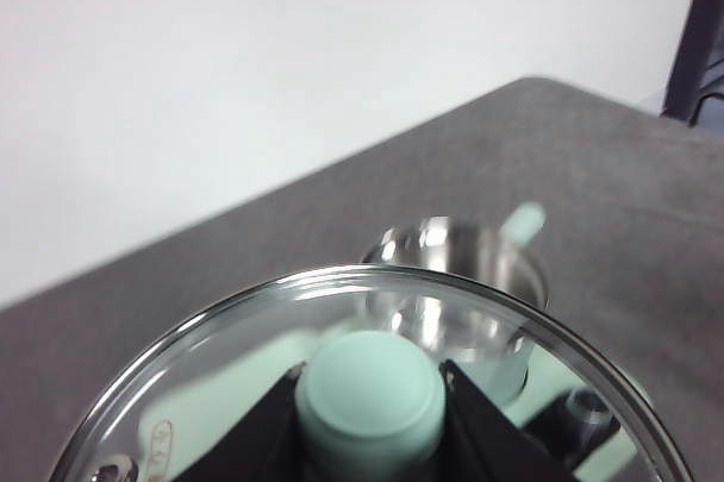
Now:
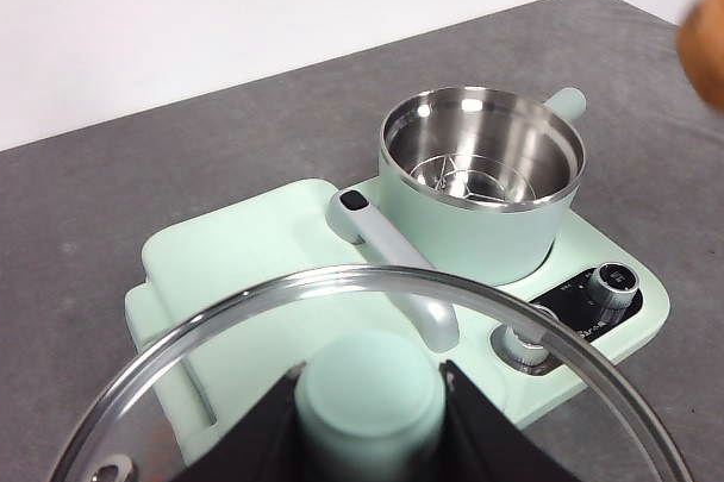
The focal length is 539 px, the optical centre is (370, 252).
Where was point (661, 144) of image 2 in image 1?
[622, 229]
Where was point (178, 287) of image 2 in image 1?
hidden
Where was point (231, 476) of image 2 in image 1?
on the gripper
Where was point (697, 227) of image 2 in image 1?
[669, 314]
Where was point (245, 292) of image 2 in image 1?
moved
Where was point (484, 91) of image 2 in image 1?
[446, 220]
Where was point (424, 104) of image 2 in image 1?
[390, 243]
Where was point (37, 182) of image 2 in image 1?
[25, 348]
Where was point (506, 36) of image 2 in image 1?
[463, 134]
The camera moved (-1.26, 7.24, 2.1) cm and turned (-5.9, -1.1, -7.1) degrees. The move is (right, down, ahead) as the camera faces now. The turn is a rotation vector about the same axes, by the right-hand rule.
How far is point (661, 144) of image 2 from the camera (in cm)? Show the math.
Match in image 1: (622, 229)
Lens distortion: small
With the camera's turn undone = (622, 229) rotated by (5.9, 1.1, 7.1) degrees = (641, 205)
Disparity in y = 205 - 144 = 61 px
Pixels from centre = 205 - 252 = -47 px
Depth = (focal length * move down - pixels from centre * move ahead) / disparity = (539 * 7.24 - (-47) * 2.1) / 61 = (3902.36 - (-98.7)) / 61 = 4001.06 / 61 = 65.6 cm
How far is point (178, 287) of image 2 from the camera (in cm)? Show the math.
Match in image 1: hidden, so can't triangulate
Depth by eye ~ 38.0 cm
